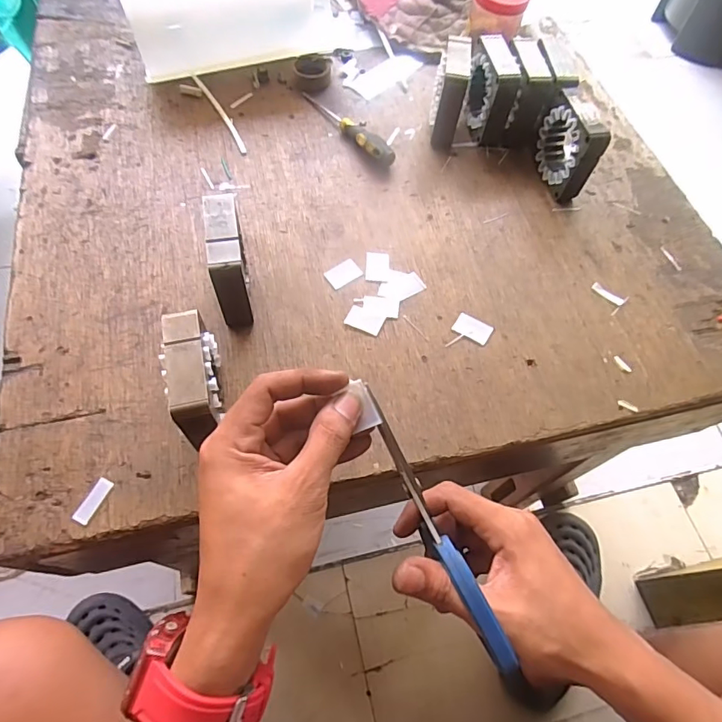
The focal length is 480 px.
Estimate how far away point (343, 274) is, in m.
0.42
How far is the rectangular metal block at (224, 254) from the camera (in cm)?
37.2
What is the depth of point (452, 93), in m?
0.47
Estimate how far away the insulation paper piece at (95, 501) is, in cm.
32.2
